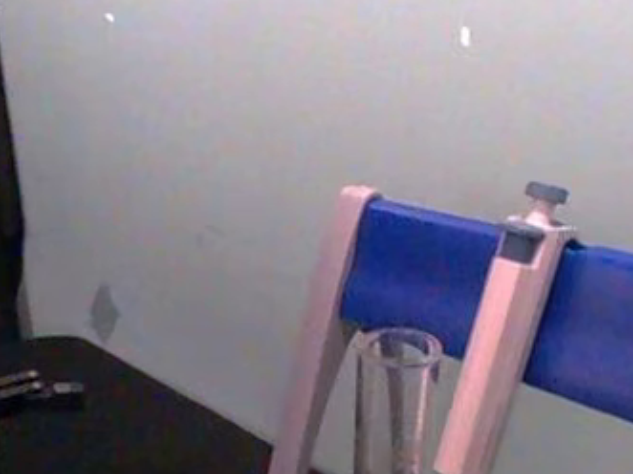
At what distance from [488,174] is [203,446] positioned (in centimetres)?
36.9

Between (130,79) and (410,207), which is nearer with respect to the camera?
(410,207)

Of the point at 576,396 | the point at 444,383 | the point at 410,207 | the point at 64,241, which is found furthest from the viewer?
the point at 64,241

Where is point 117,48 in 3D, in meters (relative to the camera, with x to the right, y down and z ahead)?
(-0.200, -0.189, 0.785)

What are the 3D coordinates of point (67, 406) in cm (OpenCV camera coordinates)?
(-14.7, 10.1, 44.9)

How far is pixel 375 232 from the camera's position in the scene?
0.414m

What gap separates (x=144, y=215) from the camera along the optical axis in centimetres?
79.7

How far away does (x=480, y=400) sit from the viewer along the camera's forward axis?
12.64 inches

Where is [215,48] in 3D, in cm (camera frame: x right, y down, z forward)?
(-8.7, -16.3, 67.2)

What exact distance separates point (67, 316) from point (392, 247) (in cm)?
66.6

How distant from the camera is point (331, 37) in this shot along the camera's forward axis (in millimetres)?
570

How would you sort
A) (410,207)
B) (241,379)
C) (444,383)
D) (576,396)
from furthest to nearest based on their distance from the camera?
1. (241,379)
2. (444,383)
3. (410,207)
4. (576,396)

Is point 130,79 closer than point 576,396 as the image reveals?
No

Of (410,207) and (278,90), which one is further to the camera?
(278,90)

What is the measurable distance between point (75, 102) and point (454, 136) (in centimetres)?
51.6

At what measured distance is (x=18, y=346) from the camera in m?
0.895

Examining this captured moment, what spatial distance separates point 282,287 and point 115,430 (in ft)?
0.698

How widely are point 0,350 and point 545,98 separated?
70.3 cm

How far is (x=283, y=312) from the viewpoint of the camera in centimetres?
65.9

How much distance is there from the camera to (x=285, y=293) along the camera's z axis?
65.3 cm

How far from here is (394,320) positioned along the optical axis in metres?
0.398

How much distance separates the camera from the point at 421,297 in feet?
1.271

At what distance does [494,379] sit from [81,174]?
2.198 feet
